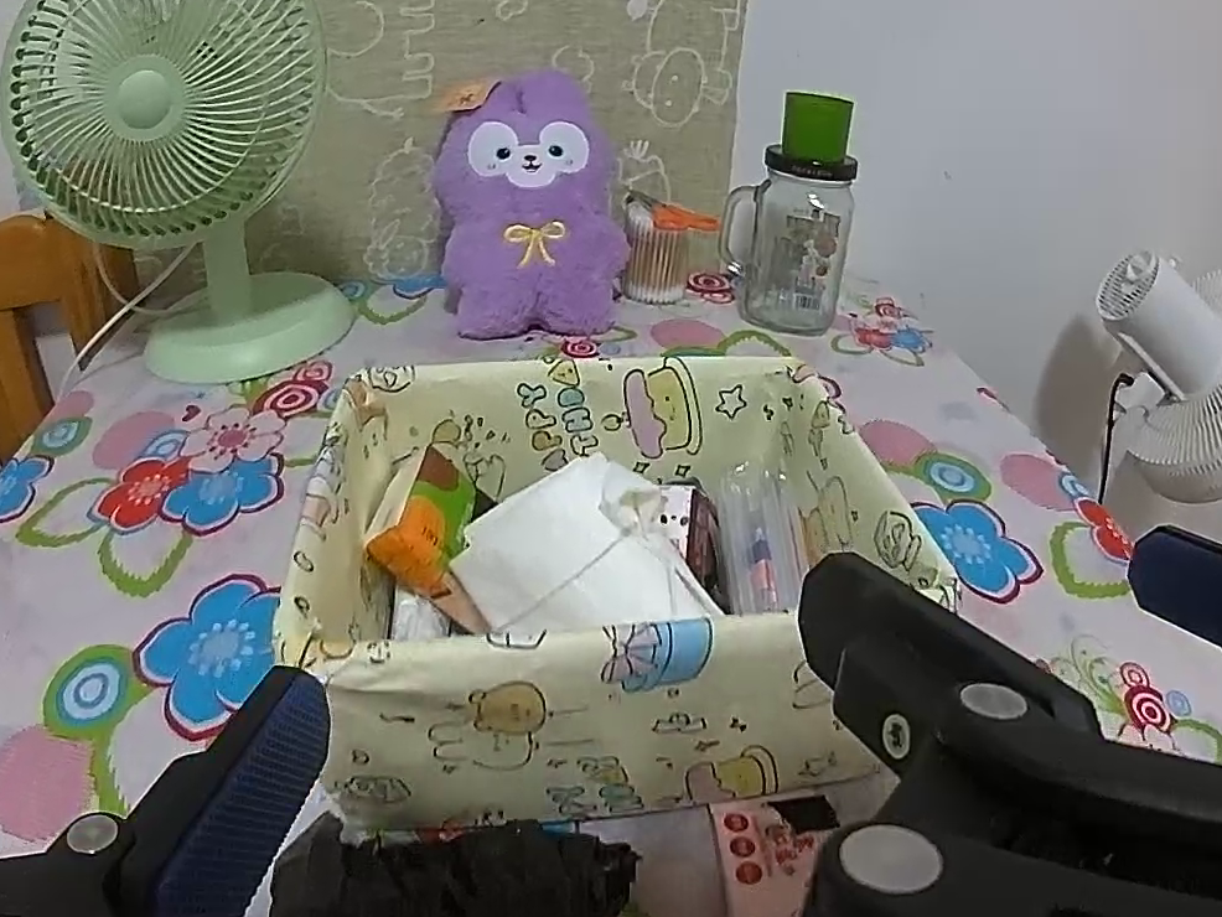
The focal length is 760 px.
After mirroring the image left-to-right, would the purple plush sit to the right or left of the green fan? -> left
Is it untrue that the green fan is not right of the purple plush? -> no
